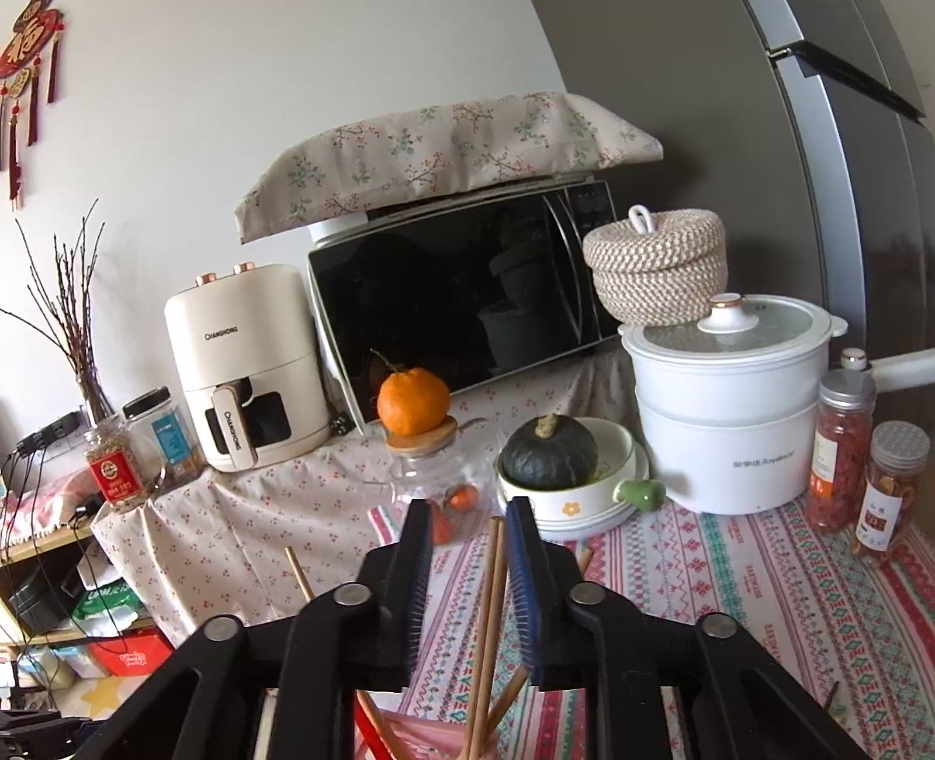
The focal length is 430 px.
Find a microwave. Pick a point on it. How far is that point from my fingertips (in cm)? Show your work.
Where the fingertips would meet: at (471, 509), depth ≈ 12.9 cm
Microwave: at (475, 289), depth ≈ 58.0 cm
Forward = object depth - fingertip depth = 58.0 - 12.9 = 45.1 cm
Right of the fingertips ≈ 0.9 cm
Down from the fingertips ≈ -18.0 cm
Distance = sqrt(forward^2 + right^2 + down^2) = sqrt(45.1^2 + 0.9^2 + (-18.0)^2) = 48.6 cm
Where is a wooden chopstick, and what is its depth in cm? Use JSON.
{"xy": [378, 716], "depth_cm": 17.8}
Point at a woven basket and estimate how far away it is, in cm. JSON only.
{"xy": [660, 275], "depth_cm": 39.4}
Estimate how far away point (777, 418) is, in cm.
30.7
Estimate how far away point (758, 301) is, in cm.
42.1
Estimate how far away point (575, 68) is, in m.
0.75
